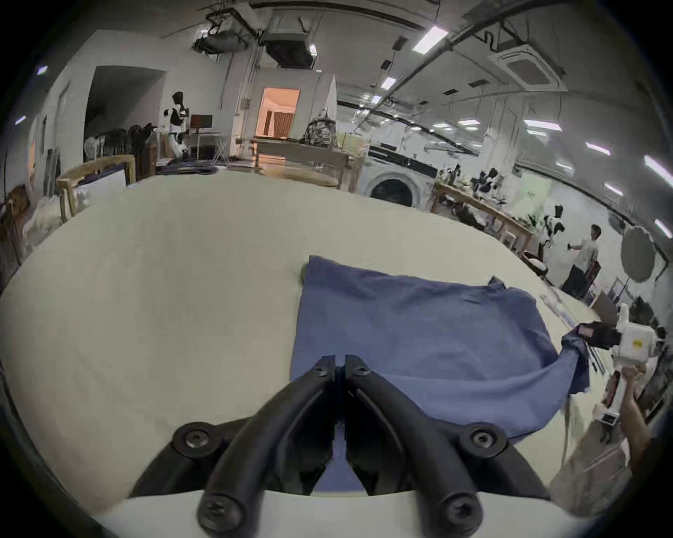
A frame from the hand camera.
- How far from the camera would you say the spot at (214, 189) is?
- 22 in
- How much distance lies between the spot at (214, 189) and the spot at (297, 129), point to point?
- 235 in
- Report the depth value at the spot at (238, 292).
- 10 in
- How far do you reckon the spot at (268, 249) is from the spot at (161, 267)?
- 8 in
- Say the depth of the spot at (161, 267).
- 10 in
